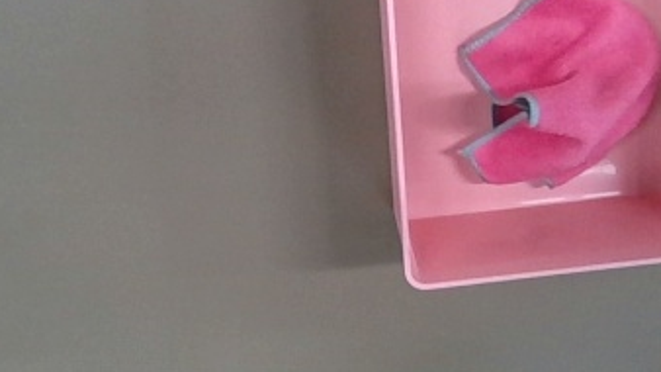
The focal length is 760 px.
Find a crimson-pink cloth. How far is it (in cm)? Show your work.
Pixel: (568, 69)
Opposite edges: (464, 156), (642, 15)
Apparent size = sqrt((642 - 464)^2 + (156 - 15)^2) = 227 px
Real size: about 16.8 cm
Distance = focal length * real size / apparent size = 760 * 16.8 / 227 = 56.2 cm
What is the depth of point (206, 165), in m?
0.599
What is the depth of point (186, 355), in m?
0.643
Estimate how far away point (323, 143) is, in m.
0.599
